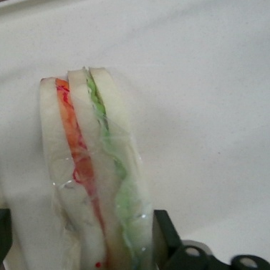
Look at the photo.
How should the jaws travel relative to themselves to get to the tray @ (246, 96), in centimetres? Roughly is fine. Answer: right 11, then up 7, then forward 5
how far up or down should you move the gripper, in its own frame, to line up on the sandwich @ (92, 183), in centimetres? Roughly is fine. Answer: up 3
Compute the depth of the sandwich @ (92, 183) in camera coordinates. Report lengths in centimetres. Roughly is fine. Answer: 14
